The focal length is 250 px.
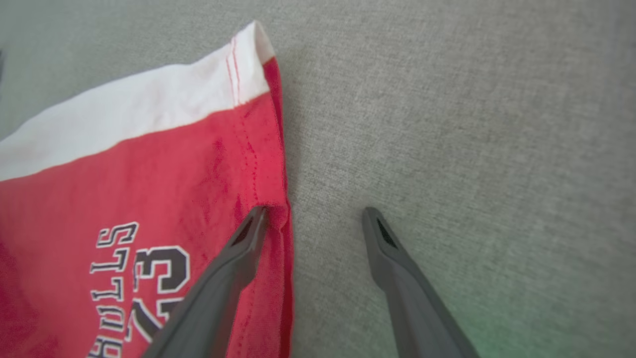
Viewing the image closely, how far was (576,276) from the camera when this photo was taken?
66 millimetres

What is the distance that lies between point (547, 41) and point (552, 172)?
49 mm

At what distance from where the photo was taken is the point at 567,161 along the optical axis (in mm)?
73

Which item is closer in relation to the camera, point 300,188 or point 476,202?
point 476,202

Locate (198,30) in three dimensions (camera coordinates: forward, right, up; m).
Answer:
(0.143, -0.071, 0.089)

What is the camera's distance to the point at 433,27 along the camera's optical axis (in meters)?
0.10

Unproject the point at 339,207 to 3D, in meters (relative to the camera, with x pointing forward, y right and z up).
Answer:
(0.093, 0.009, -0.011)

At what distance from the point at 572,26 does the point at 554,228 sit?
2.89 inches

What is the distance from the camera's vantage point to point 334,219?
9.3 cm

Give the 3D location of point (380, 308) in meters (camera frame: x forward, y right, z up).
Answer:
(0.081, 0.022, -0.044)

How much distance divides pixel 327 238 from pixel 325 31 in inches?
3.70

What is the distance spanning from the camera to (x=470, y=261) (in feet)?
0.25

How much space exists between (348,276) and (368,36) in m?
0.10

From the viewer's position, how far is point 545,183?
7.4 centimetres

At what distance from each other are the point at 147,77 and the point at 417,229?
17.2 centimetres

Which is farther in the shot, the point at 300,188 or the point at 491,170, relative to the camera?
the point at 300,188

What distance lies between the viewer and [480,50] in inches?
3.50

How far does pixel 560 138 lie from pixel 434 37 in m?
0.06

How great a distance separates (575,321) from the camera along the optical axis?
0.212 feet

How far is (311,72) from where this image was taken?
0.11 meters

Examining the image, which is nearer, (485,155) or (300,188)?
(485,155)
